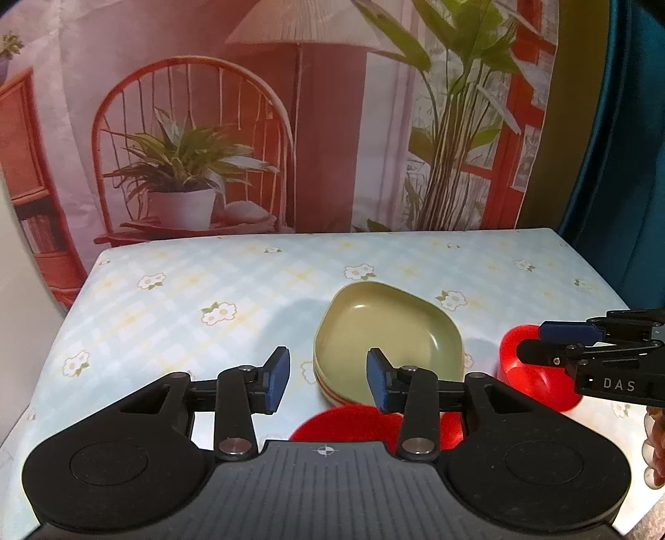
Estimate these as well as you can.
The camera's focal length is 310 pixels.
Estimate the true distance between the spot at x=380, y=240 and the spot at x=81, y=193. [metres] Roughly is fine. Just the number. 0.62
The spot at x=80, y=383 and the spot at x=380, y=240: which is further from the camera? spot at x=380, y=240
Estimate how far the spot at x=253, y=94 lies from the spot at x=466, y=73 in the physical scene. [metres] Roughly is fine. Just the number. 0.37
Of the spot at x=81, y=193 and the spot at x=466, y=73, which one is farther from the camera? spot at x=81, y=193
Is the spot at x=253, y=94 more than 0.2 meters from where the picture was taken? True or false? true
Depth reading at the spot at x=185, y=129? [metres] Roughly is fine. Just the number. 0.45
Estimate how far from the lens the spot at x=518, y=251 is. [metres] Roughly is fine. Just the number. 0.51
What's the distance between the spot at x=185, y=129 and the spot at x=518, y=251? [metres] Roughly is fine. Just the number. 0.65
